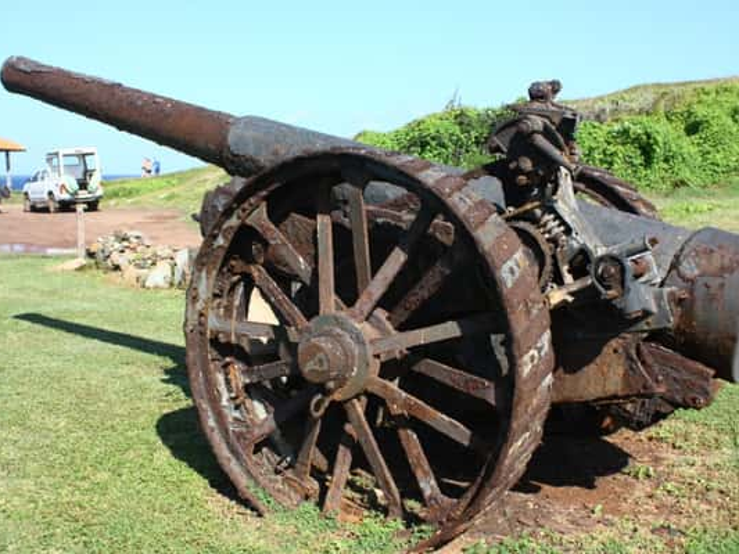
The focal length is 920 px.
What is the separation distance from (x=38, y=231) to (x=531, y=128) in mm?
21251

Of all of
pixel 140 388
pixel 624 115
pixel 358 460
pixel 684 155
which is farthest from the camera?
pixel 624 115

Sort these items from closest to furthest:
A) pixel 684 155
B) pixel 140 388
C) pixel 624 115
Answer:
pixel 140 388 → pixel 684 155 → pixel 624 115

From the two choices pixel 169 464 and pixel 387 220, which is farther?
pixel 169 464

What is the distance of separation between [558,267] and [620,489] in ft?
5.32

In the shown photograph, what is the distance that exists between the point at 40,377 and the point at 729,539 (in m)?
5.26

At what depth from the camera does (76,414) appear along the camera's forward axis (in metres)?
6.28

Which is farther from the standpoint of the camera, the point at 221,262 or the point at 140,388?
the point at 140,388

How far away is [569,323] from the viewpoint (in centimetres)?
411

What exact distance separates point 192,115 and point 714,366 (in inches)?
139

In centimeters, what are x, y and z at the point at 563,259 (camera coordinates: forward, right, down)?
(406, 86, -8)

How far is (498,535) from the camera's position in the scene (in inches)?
169

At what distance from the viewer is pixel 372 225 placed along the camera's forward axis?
4555 millimetres

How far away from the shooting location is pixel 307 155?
4.12 meters

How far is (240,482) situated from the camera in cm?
456

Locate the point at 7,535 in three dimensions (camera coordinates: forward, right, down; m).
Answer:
(4.34, -1.70, 1.22)

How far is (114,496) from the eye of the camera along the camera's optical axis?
481 centimetres

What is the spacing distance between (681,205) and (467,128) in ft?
23.3

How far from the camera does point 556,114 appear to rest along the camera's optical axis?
4.13 metres

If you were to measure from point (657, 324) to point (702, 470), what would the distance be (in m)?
1.74

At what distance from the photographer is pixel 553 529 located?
4385 mm

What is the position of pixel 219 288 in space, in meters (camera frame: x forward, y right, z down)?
(4.75, -0.77, 0.06)

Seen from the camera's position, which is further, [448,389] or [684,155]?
[684,155]
